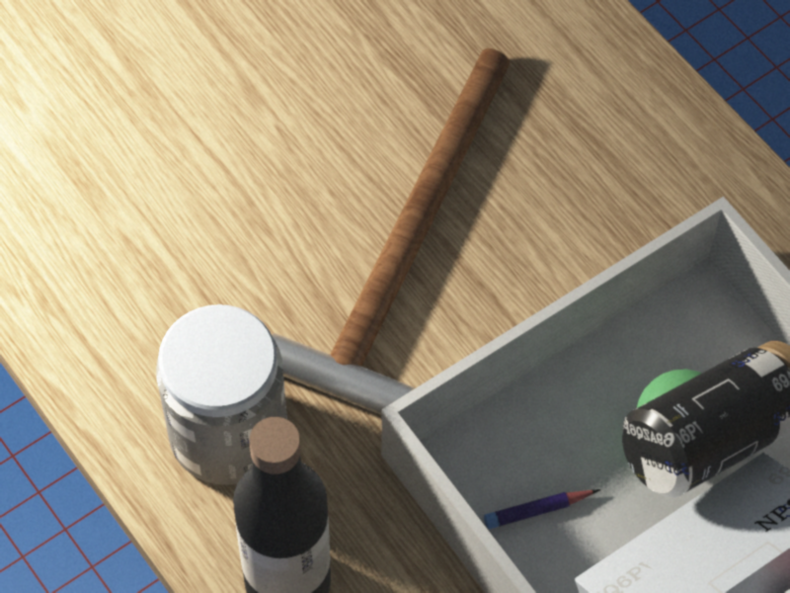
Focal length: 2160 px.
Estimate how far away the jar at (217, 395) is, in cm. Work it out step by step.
Real span ≈ 8.3 cm
Edges: (161, 401), (284, 388)
Apparent span = √((284 − 161)² + (401 − 388)²) = 124 px
Depth = focal length × real span ÷ apparent span = 2160 × 8.3 ÷ 124 = 144.6 cm
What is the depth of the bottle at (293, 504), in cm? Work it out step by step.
Real span ≈ 5.9 cm
Edges: (234, 508), (327, 503)
Apparent span = √((327 − 234)² + (508 − 503)²) = 93 px
Depth = focal length × real span ÷ apparent span = 2160 × 5.9 ÷ 93 = 137.0 cm
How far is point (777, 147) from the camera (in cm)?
256.6
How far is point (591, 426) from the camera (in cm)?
155.3
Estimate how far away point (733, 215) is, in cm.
155.4
